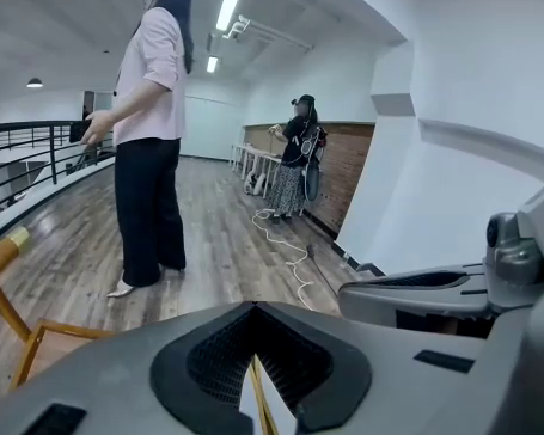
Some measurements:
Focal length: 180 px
Question: From this vantage point, how far off is the spot at pixel (x=89, y=203) (meters)? Reply in plain English.
Answer: It's about 1.53 metres away.

Question: Of the spot at pixel (x=234, y=207) and the spot at pixel (x=92, y=289), is the latter farther from the camera? Return a boolean.
Answer: False

Question: Kindly provide the distance between the spot at pixel (x=344, y=103) and the spot at pixel (x=234, y=207). Report lengths in meters. Reply in plain English.
Answer: It comes to 2.00 metres.

Question: Range to the spot at pixel (x=344, y=103) (meters)? Reply in plain English.
Answer: Around 1.98 metres.

Question: Under 1 metre from the camera, the spot at pixel (x=114, y=188)? Return a boolean.
Answer: False

Question: How far is the spot at pixel (x=89, y=203) away from the spot at pixel (x=344, y=253) (meters)? Reply in plain English.
Answer: roughly 2.93 metres

Question: what depth is the spot at pixel (x=242, y=250) at
Report lengths in meters. Reply in plain English.
Answer: Its depth is about 1.61 metres.

Question: What's the depth to the spot at pixel (x=344, y=253) (meters)? Reply in plain English.
Answer: It's 1.71 metres away.

